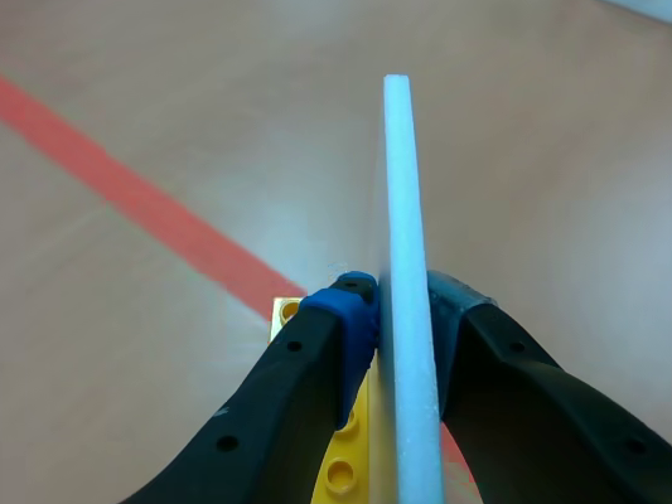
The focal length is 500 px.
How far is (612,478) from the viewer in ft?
0.210

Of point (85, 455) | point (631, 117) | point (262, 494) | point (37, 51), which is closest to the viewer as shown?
point (262, 494)

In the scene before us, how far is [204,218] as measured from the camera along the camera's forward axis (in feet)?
0.759

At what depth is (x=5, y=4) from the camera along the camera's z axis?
0.339m

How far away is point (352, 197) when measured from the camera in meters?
0.237

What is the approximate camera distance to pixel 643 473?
0.063m

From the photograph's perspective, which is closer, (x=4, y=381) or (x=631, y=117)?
(x=4, y=381)

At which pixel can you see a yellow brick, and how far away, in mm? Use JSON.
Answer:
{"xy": [346, 464], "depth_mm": 164}

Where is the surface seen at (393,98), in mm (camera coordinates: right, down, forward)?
(15, -40, 129)

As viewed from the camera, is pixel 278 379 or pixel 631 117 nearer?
pixel 278 379

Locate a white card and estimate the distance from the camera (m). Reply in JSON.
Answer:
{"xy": [401, 185], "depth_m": 0.111}

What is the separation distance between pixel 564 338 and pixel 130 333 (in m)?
0.173

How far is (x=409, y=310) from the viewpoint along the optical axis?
9.2 centimetres

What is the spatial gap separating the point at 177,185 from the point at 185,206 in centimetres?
1.4

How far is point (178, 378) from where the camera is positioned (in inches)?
7.38

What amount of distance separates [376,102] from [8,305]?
0.663ft

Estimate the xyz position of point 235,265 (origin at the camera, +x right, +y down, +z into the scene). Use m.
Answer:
(-0.044, 0.006, 0.217)

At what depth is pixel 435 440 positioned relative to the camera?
0.259 ft

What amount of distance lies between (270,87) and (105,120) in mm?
91
